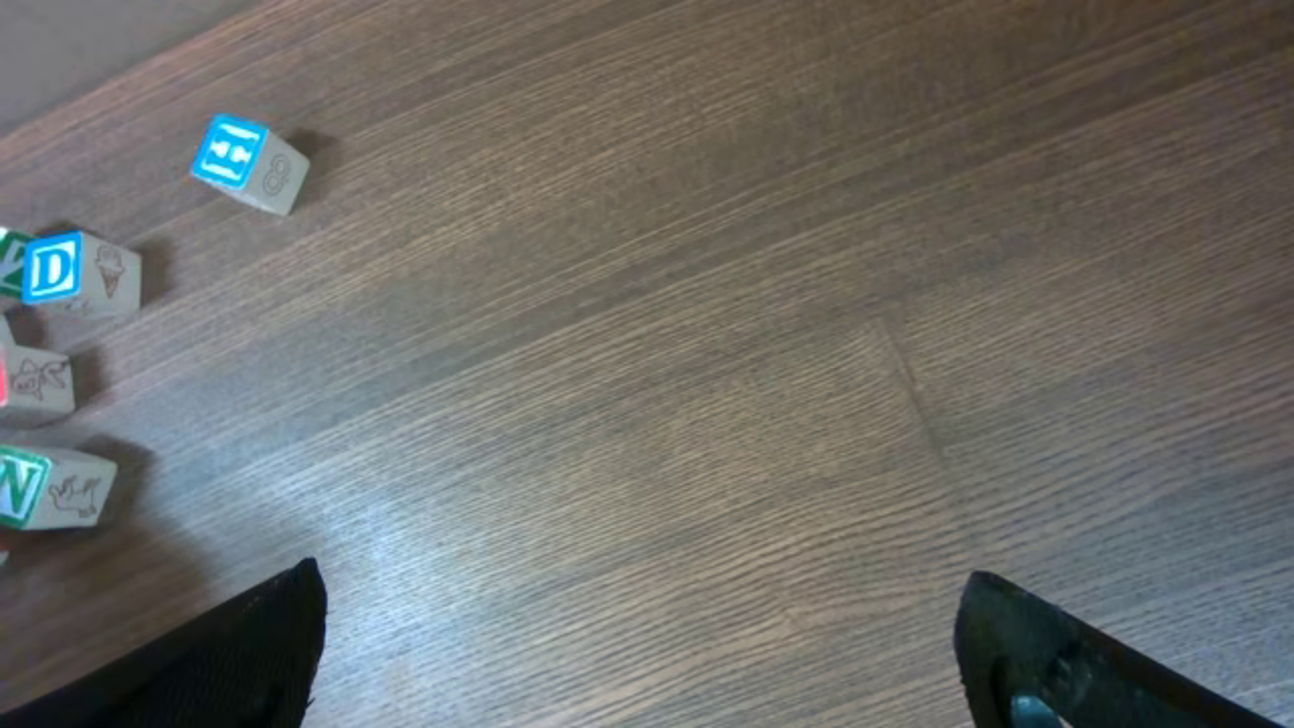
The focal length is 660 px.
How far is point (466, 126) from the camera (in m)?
0.31
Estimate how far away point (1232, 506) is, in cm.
23.0
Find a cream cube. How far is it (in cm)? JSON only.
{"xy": [55, 482], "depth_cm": 27.6}
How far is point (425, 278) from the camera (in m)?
0.29
